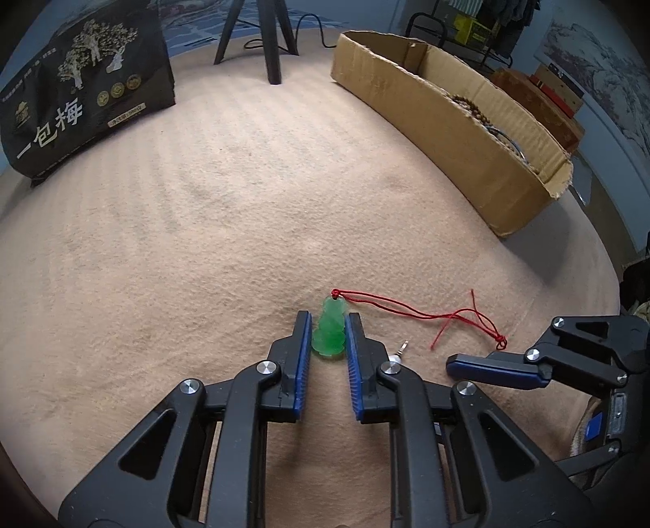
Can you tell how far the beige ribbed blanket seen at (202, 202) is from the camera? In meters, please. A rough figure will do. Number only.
0.14

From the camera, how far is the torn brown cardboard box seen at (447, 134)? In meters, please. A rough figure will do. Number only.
0.16

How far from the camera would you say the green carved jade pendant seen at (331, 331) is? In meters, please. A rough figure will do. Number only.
0.12

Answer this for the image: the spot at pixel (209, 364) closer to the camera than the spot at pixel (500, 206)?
yes

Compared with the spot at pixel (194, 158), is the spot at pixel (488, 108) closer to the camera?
no

